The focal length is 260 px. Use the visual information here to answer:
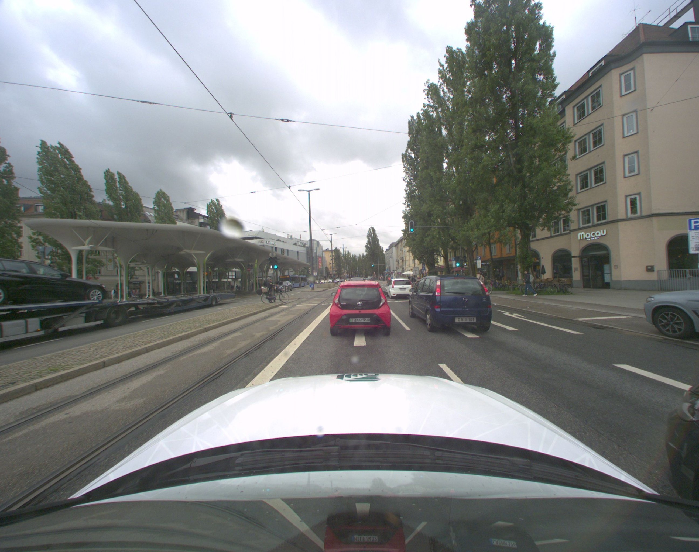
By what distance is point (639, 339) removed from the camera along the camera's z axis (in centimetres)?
613

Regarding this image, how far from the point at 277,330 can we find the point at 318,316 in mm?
2787

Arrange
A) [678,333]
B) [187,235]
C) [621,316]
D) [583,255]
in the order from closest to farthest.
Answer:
1. [678,333]
2. [621,316]
3. [583,255]
4. [187,235]

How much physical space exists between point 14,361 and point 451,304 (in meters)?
9.92

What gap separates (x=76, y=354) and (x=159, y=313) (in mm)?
11079

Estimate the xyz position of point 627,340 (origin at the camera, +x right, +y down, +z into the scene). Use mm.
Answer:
(6300, 1506, 6030)

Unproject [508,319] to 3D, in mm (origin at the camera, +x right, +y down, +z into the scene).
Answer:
(5414, 1558, 9184)

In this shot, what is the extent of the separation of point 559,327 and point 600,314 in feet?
11.3

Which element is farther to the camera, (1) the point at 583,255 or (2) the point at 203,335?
(1) the point at 583,255

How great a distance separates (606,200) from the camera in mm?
20314

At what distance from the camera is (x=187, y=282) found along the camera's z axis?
242 feet

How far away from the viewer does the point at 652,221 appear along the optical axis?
1808 centimetres

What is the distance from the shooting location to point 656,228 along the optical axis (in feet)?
59.0

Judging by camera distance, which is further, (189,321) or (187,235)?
(187,235)

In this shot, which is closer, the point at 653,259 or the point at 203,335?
the point at 203,335

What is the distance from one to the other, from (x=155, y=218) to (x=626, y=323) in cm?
7916

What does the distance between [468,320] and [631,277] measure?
2138 centimetres

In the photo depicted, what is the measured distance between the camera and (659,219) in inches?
708

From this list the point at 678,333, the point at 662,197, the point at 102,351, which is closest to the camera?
the point at 102,351

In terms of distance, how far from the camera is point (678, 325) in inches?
240

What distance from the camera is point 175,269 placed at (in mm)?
69741

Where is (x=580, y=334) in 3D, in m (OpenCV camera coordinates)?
(5.82, 1.52, 6.74)

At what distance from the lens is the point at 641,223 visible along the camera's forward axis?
1867 cm
